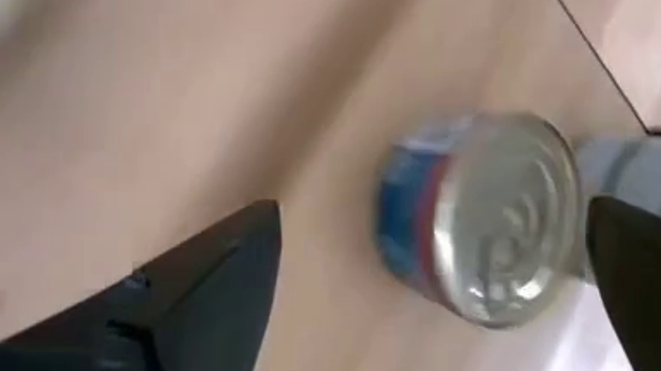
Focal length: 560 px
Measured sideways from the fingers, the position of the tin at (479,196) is 0.030 meters right.
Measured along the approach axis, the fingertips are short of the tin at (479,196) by 0.099 meters.
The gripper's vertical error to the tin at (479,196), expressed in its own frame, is 0.045 meters down.
